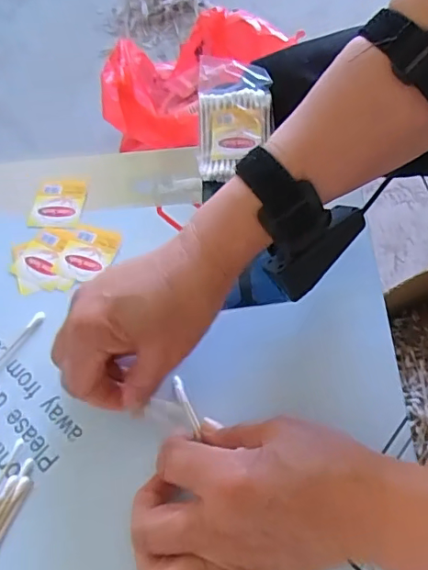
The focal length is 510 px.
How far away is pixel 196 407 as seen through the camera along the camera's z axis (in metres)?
0.343

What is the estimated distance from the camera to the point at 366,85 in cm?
25.7

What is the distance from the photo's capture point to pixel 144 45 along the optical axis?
1.147 meters

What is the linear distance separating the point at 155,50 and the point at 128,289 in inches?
39.93

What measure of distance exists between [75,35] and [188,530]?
1.193 meters

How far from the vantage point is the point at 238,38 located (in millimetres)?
840

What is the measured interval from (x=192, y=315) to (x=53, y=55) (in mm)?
1130

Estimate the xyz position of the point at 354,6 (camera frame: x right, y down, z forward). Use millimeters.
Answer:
(428, -853, 1445)

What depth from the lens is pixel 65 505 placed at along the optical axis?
1.083 ft

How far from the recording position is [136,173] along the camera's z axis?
418 mm

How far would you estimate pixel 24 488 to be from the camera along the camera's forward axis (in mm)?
334

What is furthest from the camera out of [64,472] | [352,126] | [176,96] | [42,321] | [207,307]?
[176,96]

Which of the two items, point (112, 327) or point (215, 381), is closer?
point (112, 327)

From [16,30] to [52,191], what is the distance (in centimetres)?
102.3

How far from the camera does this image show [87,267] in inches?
15.48

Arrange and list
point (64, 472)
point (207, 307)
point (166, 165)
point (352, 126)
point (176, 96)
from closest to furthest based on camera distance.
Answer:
point (352, 126) < point (207, 307) < point (64, 472) < point (166, 165) < point (176, 96)

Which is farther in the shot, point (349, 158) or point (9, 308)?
point (9, 308)

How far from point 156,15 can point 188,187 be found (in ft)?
3.013

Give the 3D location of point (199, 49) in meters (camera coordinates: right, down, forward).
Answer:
(-0.025, -0.404, 0.847)

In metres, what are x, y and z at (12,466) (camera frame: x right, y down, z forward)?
(-0.118, 0.106, 0.344)

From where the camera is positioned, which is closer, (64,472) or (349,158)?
(349,158)

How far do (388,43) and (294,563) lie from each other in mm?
265

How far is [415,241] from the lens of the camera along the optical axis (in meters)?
0.850
